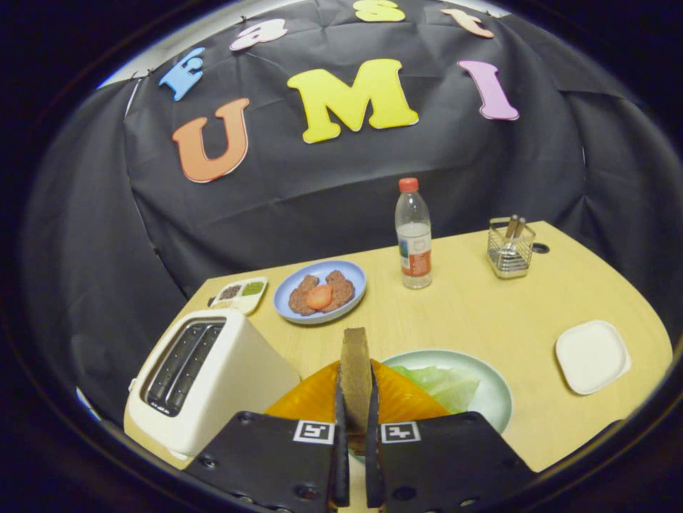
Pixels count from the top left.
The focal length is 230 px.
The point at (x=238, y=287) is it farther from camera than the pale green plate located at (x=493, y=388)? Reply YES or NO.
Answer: YES
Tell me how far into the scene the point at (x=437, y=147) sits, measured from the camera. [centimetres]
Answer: About 59 cm
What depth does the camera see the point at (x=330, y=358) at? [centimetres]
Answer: About 34 cm
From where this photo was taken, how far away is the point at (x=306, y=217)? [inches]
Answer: About 29 in
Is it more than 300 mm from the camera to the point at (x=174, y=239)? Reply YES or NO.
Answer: YES
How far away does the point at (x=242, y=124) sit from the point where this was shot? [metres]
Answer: About 0.58 m
